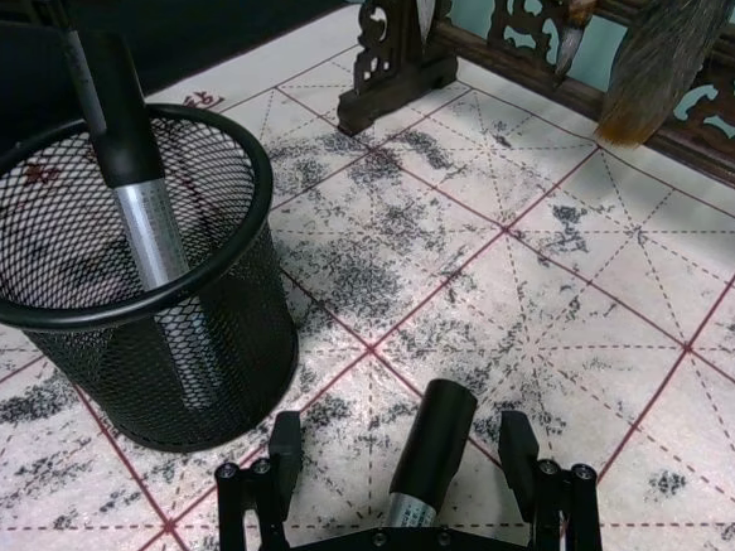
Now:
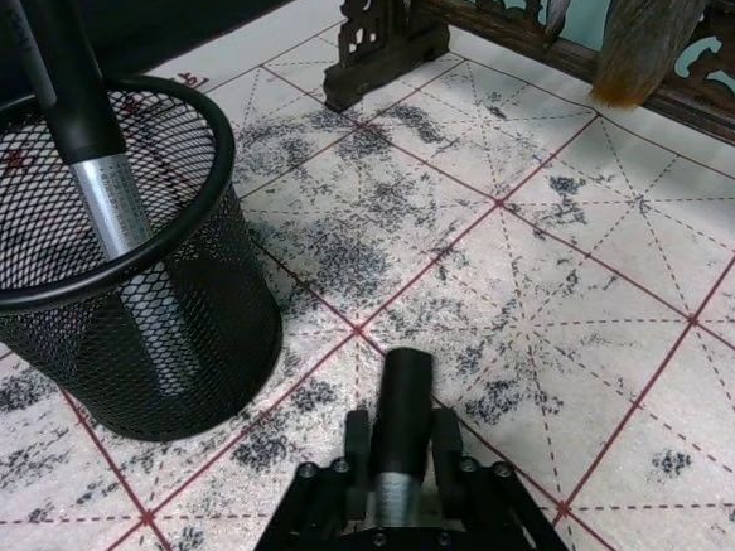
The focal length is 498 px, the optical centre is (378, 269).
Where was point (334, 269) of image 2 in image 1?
[348, 289]
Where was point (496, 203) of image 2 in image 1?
[502, 230]
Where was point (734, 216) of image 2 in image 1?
[725, 248]
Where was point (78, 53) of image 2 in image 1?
[128, 85]
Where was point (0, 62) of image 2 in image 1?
[20, 75]
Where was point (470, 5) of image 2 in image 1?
[482, 41]
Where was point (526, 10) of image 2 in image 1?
[535, 50]
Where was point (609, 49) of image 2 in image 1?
[615, 93]
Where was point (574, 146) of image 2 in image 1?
[576, 177]
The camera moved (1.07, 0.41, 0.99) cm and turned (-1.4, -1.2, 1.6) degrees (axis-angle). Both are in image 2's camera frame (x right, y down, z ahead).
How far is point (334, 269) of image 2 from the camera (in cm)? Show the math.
In image 1: (348, 289)
Lens distortion: small
Without the rotation = (348, 289) rotated by (1.4, 1.2, -1.6) degrees = (359, 277)
Disparity in x = 359 - 334 = 25 px
Pixels from centre = 359 - 378 = -19 px
Depth = (focal length × move right - pixels from centre × move ahead) / disparity = (498 × 1.07 - (-19) × 0.99) / 25 = (532.86 - (-18.81)) / 25 = 551.67 / 25 = 22.1 cm
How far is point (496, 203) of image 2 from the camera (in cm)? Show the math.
In image 1: (502, 230)
Lens distortion: small
Without the rotation = (502, 230) rotated by (1.4, 1.2, -1.6) degrees = (512, 214)
Disparity in x = 512 - 496 = 16 px
Pixels from centre = 512 - 378 = 134 px
Depth = (focal length × move right - pixels from centre × move ahead) / disparity = (498 × 1.07 - 134 × 0.99) / 16 = (532.86 - 132.66) / 16 = 400.2 / 16 = 25.0 cm
